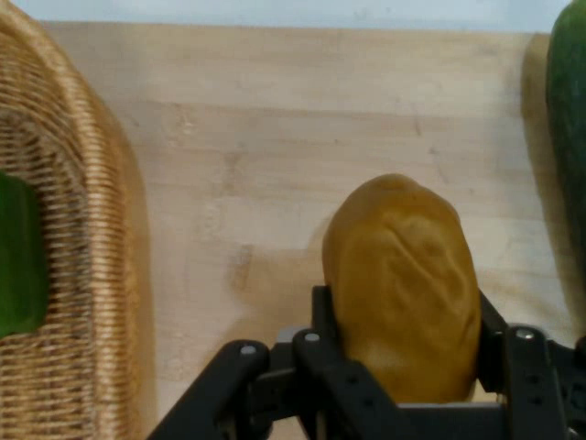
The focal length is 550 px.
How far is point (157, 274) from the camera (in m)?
0.29
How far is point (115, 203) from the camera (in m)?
0.22
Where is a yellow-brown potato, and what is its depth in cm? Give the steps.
Location: (403, 285)
Edges: (334, 310), (475, 274)
Apparent size = √((475 - 334)² + (310 - 274)²) = 146 px
True size ≈ 4.0 cm
Distance = focal length · true size / apparent size = 550 · 4.0 / 146 = 15.1 cm
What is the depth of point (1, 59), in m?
0.29
